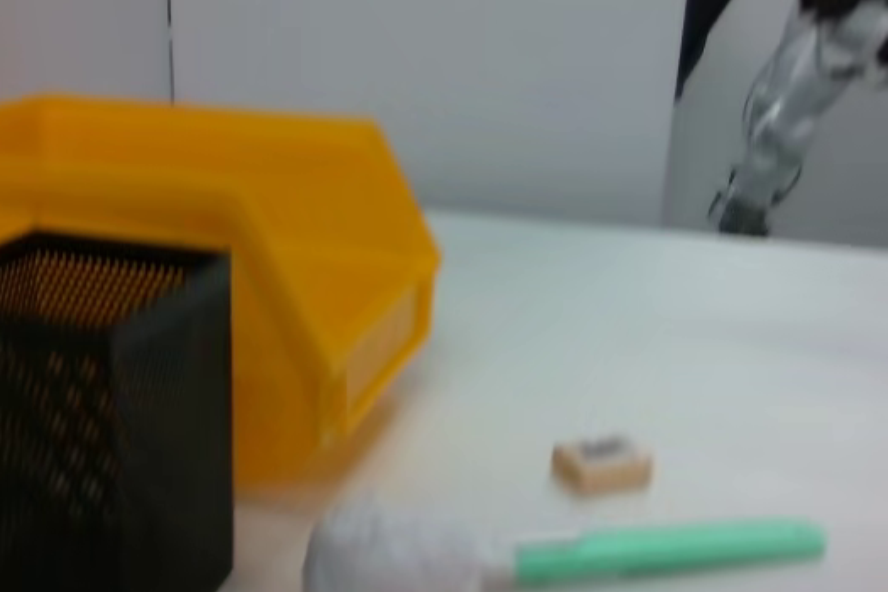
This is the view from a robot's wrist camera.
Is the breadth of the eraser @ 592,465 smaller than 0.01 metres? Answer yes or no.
No
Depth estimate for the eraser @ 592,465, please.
Maybe 0.393 metres.
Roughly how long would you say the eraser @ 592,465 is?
0.037 metres or so.
